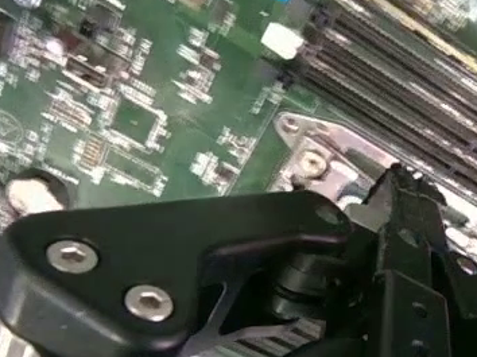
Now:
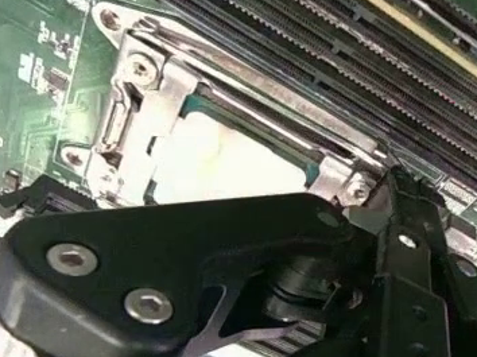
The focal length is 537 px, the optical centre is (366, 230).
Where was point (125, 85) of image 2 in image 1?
[291, 176]
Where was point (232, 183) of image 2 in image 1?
hidden
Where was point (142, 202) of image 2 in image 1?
hidden
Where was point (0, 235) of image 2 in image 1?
hidden
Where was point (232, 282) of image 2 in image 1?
on the gripper
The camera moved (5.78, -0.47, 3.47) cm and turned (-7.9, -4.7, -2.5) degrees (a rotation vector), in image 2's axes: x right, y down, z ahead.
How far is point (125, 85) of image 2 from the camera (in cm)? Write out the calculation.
Match in image 1: (291, 176)
Lens distortion: small
With the camera's turn undone = (291, 176) rotated by (7.9, 4.7, 2.5) degrees = (338, 98)
Disparity in x = 338 - 125 = 213 px
Pixels from centre = 338 - 366 = -28 px
Depth = (focal length * move right - pixels from centre * move ahead) / disparity = (537 * 5.78 - (-28) * 3.47) / 213 = (3103.86 - (-97.16)) / 213 = 3201.02 / 213 = 15.0 cm
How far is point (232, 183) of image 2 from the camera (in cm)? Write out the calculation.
Match in image 1: hidden, so can't triangulate
Depth ~ 16.3 cm
